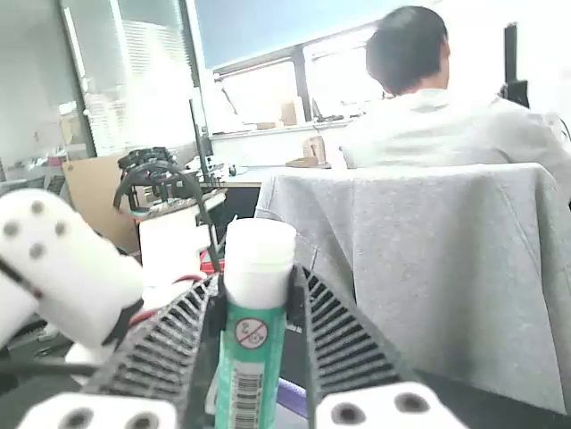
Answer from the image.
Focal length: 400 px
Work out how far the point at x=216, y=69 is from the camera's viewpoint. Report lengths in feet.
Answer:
Roughly 11.7 feet.
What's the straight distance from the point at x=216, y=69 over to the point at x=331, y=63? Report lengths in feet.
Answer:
Roughly 3.8 feet.
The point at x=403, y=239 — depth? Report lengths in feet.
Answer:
Roughly 1.9 feet.
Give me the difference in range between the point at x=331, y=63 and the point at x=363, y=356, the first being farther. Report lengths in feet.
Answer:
Roughly 9.2 feet.
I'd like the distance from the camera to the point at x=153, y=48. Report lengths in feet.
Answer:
Roughly 12.4 feet.
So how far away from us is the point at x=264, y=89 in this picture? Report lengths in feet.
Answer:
Roughly 10.8 feet.
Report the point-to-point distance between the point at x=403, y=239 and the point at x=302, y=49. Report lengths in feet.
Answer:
Roughly 8.9 feet.
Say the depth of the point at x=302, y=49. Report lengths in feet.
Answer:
Roughly 9.9 feet.
